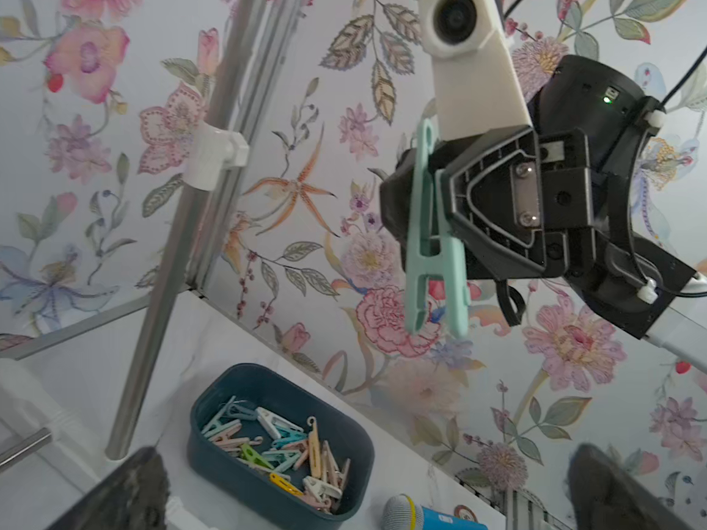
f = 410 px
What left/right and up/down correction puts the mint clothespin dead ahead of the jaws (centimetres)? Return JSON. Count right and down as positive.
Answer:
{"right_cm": 2.2, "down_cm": -2.1}
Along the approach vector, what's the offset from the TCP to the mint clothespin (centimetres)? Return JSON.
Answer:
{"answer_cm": 7.2}
